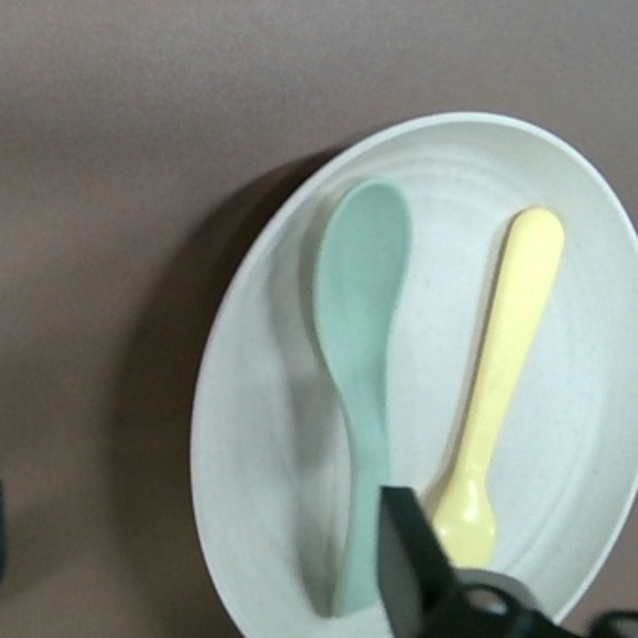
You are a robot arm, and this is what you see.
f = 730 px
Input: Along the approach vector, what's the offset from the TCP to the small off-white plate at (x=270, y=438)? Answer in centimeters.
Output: around 7.3 cm
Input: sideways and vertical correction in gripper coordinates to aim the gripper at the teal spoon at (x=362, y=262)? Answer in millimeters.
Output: right 49 mm and up 56 mm
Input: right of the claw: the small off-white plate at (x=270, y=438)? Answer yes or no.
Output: yes
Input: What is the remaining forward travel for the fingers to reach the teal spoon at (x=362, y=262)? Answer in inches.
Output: around 2.6 in
